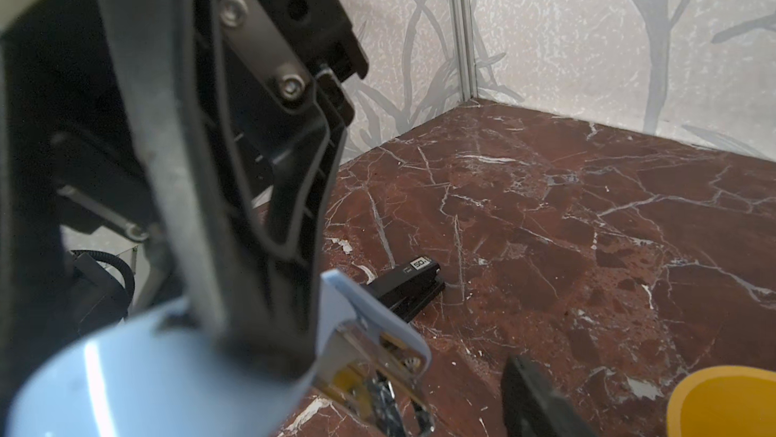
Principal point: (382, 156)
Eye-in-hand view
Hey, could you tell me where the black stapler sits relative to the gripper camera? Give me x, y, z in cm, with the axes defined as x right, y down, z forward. 3.7, 11.6, 36.7
